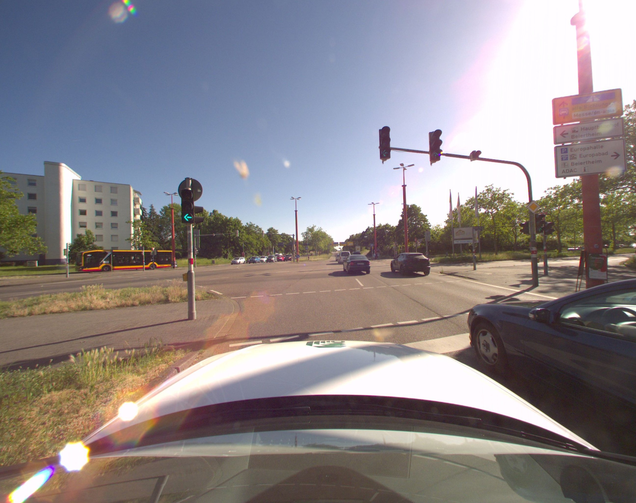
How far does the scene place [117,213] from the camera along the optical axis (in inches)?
2187

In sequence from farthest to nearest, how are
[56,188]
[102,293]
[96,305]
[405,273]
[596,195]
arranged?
[56,188], [596,195], [405,273], [102,293], [96,305]

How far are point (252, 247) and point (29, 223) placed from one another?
46659mm

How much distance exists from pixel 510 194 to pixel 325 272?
30252 mm

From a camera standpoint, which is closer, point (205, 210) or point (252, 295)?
point (252, 295)

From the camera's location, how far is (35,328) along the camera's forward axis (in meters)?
5.58

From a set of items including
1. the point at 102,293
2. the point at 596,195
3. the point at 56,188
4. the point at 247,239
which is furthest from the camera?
the point at 247,239

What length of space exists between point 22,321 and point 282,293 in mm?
7148

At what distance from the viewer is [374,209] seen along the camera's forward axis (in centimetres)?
5411

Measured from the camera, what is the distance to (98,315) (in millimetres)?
6611

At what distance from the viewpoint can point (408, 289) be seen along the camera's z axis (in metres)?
10.0

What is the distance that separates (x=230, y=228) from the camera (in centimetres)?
6280

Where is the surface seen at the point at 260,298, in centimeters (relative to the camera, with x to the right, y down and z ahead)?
(-222, 172, 850)

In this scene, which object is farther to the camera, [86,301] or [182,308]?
[86,301]

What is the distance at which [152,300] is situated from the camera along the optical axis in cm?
842

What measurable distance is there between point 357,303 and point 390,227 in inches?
2628

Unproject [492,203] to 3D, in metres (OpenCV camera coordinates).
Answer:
(23.68, -6.44, 33.16)

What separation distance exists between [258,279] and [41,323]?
9.68m

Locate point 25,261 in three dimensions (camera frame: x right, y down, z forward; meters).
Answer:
(-60.10, 2.36, 48.09)

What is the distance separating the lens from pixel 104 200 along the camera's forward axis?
179 feet

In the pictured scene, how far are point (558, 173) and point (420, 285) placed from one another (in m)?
6.38

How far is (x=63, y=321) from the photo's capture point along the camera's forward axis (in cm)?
618

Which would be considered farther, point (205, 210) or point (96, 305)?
point (205, 210)
